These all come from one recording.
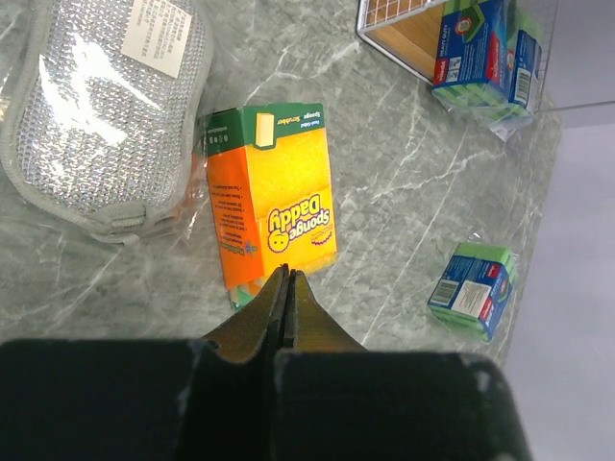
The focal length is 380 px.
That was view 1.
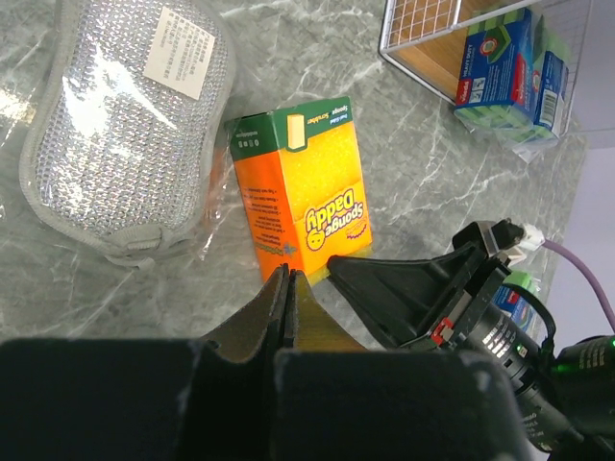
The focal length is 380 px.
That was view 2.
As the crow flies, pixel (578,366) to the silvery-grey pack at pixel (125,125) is 11.6 inches.
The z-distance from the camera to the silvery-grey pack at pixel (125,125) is 7.5 inches.
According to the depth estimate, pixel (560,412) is 9.7 inches from the camera.
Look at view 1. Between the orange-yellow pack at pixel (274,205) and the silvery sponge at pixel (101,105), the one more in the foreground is the silvery sponge.
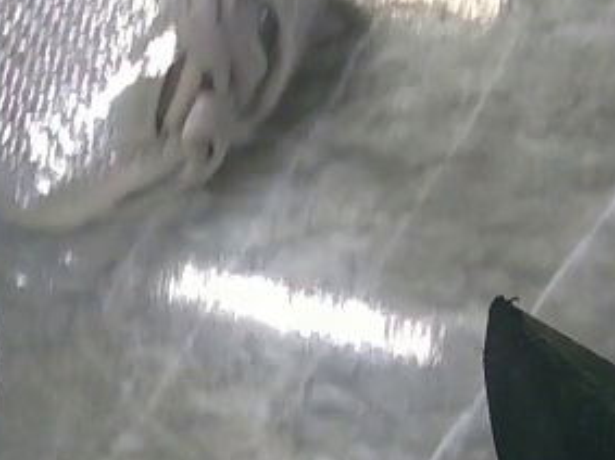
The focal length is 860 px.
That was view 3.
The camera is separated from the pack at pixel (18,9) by 7.6 inches.
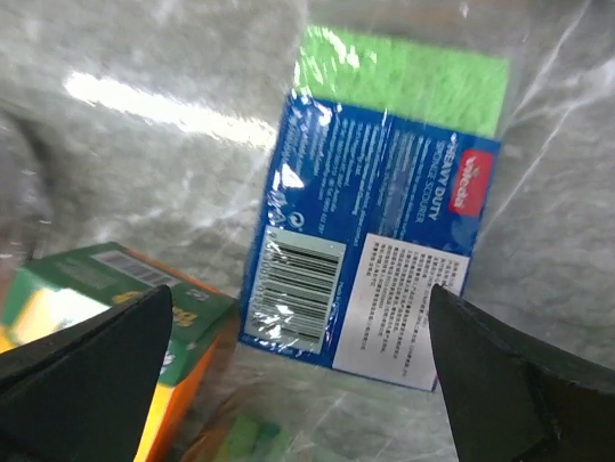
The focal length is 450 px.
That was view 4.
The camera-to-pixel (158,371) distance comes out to 5.4 inches.
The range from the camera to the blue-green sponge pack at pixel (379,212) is 6.0 inches.
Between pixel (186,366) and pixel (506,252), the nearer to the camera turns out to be pixel (186,366).
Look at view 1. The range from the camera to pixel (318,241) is 11.3 inches.
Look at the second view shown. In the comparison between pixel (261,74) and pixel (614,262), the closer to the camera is pixel (261,74).
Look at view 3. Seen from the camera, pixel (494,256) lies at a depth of 8.6 inches.
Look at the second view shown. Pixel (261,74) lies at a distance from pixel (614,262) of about 30.7 inches.
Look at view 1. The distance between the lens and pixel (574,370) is 27.4 inches.
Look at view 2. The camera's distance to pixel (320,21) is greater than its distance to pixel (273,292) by 8.4 inches.
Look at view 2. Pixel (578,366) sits 8.9 inches from the camera.
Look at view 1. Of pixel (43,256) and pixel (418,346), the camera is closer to pixel (43,256).
